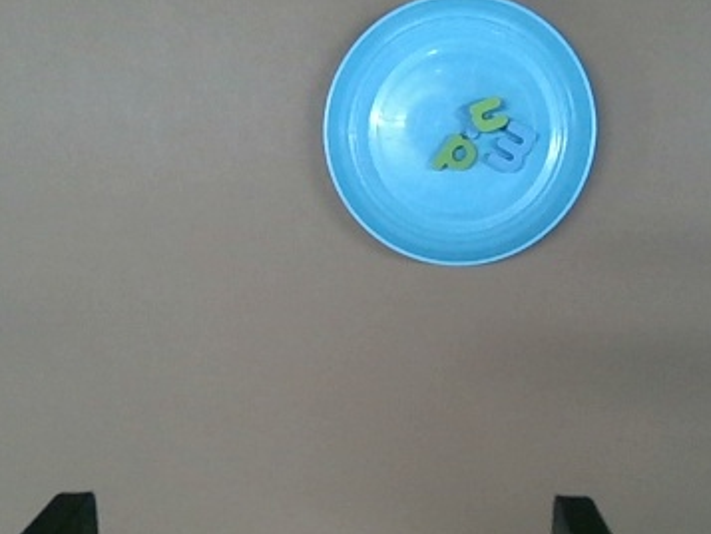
distance camera to the surface at (16, 52) = 61.3 cm.
range to the surface at (32, 48) = 61.1 cm.
depth at the blue plate seen at (387, 180) = 59.2 cm.
camera-to-surface at (431, 186) distance = 59.0 cm.
